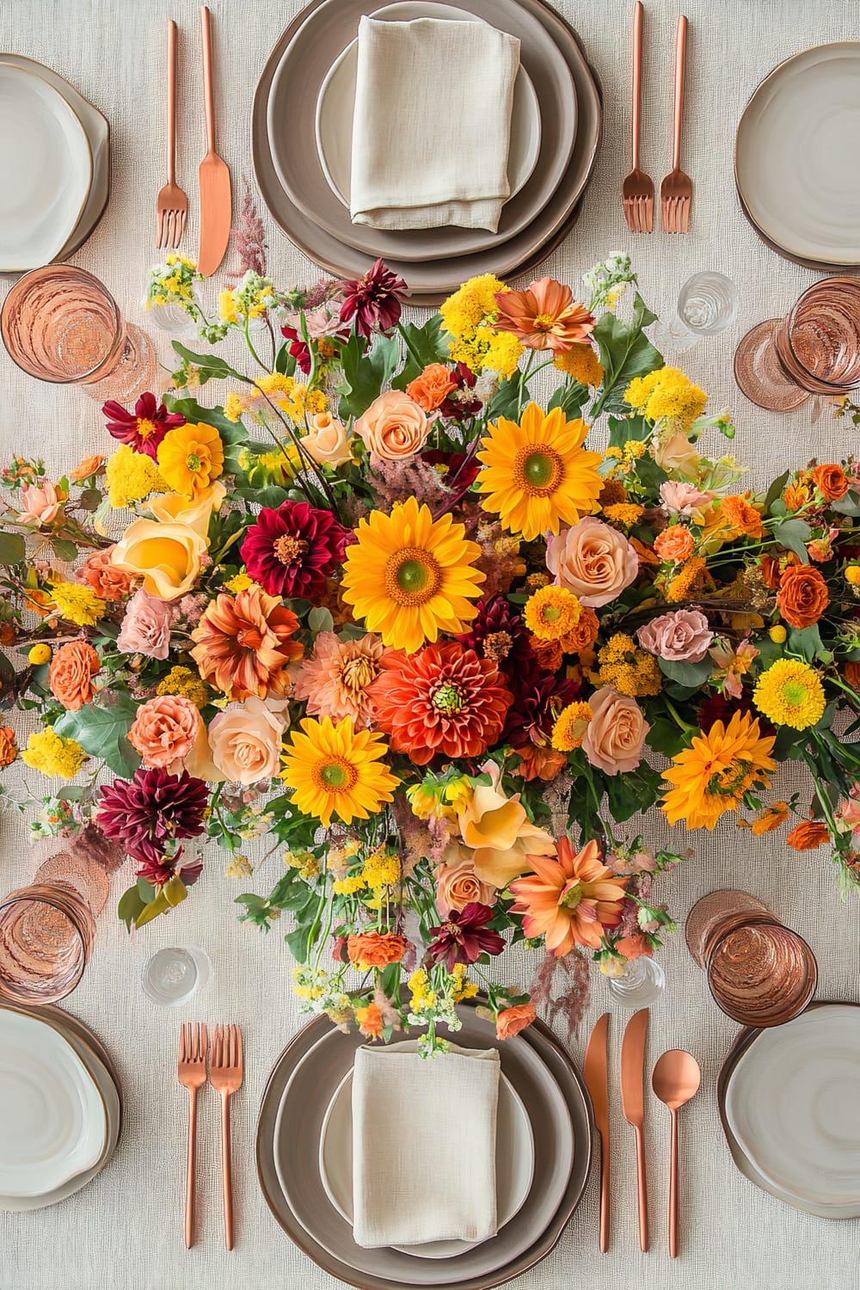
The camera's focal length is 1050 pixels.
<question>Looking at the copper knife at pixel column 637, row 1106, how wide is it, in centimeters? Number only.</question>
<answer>1.9</answer>
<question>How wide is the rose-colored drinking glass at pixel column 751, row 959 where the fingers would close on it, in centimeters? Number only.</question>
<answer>8.8</answer>
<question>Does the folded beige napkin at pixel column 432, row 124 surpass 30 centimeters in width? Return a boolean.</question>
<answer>false</answer>
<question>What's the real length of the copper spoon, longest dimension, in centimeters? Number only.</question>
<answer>18.7</answer>
